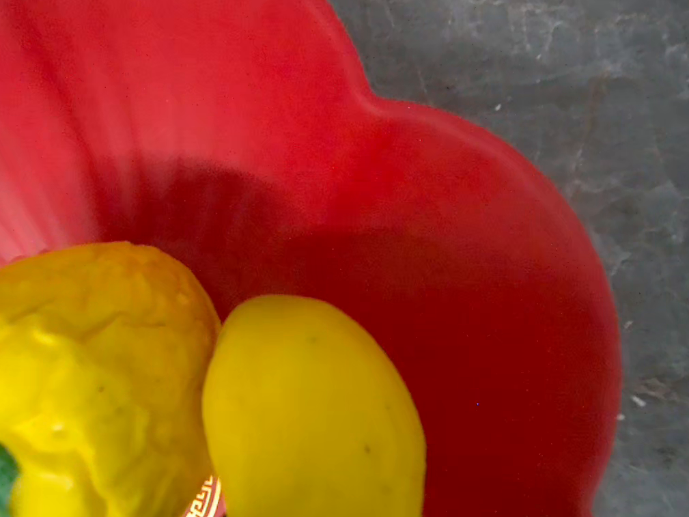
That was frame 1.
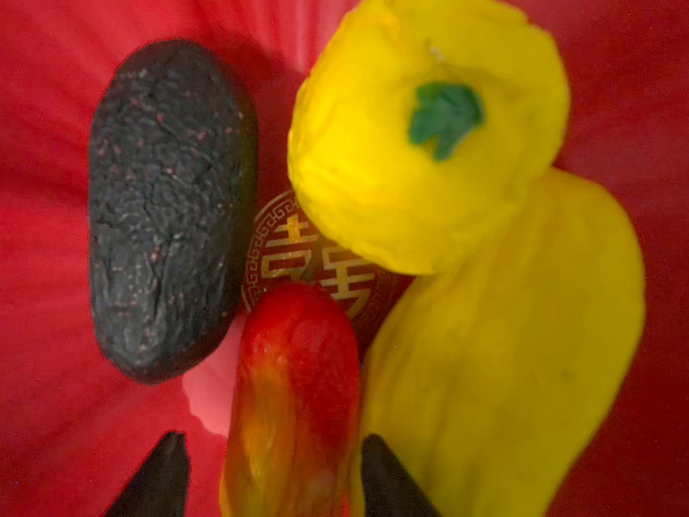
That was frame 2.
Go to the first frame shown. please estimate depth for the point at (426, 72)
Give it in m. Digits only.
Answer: 0.145
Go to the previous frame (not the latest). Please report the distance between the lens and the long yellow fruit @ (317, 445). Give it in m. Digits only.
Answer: 0.069
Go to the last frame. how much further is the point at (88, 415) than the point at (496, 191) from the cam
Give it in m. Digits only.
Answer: 0.031
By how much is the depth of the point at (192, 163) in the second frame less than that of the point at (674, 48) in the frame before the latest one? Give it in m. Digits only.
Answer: 0.066
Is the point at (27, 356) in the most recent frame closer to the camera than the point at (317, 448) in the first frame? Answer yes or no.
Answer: no
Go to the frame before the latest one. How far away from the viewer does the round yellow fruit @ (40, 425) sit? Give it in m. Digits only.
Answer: 0.075
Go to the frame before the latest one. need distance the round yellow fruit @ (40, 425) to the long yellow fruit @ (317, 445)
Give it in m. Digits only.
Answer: 0.047
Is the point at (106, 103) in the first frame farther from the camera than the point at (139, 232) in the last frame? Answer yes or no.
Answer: yes
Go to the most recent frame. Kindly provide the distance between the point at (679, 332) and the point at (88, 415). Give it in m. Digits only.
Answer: 0.186
